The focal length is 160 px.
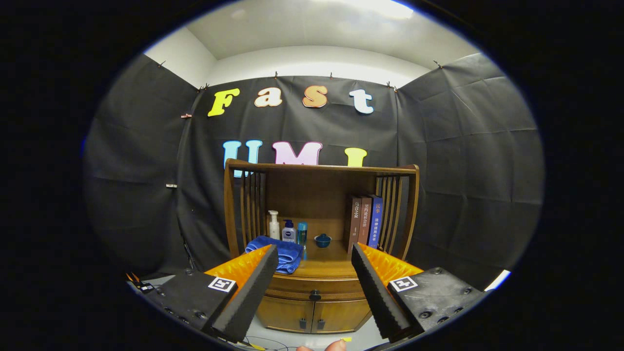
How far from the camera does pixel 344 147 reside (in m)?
1.09

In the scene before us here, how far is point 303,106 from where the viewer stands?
111.2 cm

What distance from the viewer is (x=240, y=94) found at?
109.4cm

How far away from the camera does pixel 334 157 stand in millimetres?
1084

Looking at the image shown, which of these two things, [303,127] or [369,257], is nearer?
[369,257]

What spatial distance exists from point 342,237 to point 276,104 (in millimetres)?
1178

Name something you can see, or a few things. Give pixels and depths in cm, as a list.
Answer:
- countertop (328, 266): 47.1 cm
- dark knob (315, 294): 36.8 cm
- folded blue towel (282, 253): 45.8 cm
- small blue bowl (322, 240): 62.3 cm

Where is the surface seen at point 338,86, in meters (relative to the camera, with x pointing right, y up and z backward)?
(0.193, 0.957, -1.151)

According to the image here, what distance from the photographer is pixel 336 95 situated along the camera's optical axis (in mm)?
1132

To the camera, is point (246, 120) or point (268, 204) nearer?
point (268, 204)

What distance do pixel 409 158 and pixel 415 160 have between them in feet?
0.22

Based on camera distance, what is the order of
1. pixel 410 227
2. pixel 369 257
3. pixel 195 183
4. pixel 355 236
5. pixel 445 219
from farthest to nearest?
pixel 195 183
pixel 445 219
pixel 355 236
pixel 410 227
pixel 369 257

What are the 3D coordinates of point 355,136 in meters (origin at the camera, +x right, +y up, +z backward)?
(0.289, 0.379, -1.100)

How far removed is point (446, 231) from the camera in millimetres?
653

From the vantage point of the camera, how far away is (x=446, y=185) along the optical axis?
70.7cm

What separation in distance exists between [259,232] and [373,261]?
2.024 feet

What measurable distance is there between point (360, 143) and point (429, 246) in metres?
0.96

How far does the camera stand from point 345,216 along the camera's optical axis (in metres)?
0.69
